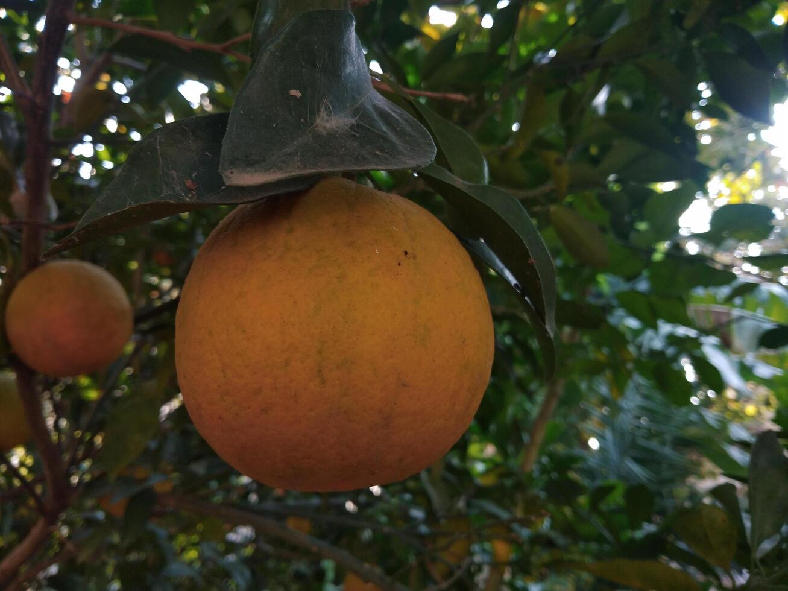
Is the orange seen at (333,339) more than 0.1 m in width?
no
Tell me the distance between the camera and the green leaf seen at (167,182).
0.146 m
